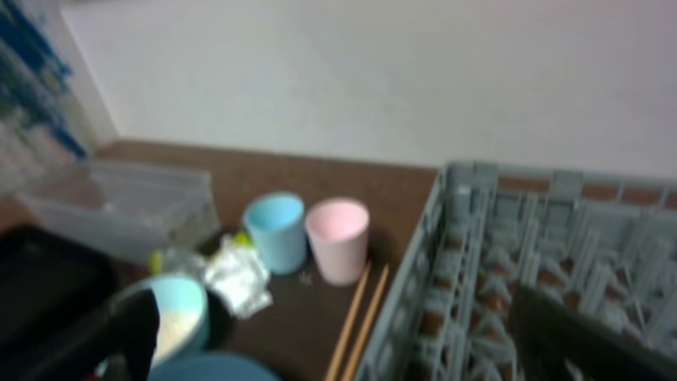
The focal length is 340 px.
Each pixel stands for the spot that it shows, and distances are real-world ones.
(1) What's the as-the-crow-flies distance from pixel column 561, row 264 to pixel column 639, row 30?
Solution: approx. 323 millimetres
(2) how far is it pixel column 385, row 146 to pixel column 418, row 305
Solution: approx. 385 millimetres
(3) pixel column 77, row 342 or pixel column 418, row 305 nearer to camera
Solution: pixel column 77, row 342
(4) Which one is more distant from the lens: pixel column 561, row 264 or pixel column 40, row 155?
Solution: pixel column 40, row 155
